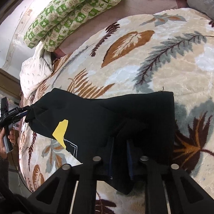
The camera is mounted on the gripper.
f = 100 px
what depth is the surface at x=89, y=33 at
0.383 metres
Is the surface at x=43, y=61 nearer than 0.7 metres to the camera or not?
Yep
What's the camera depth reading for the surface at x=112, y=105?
0.145 metres
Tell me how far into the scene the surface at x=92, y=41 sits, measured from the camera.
0.369 metres
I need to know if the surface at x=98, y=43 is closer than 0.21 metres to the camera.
Nope
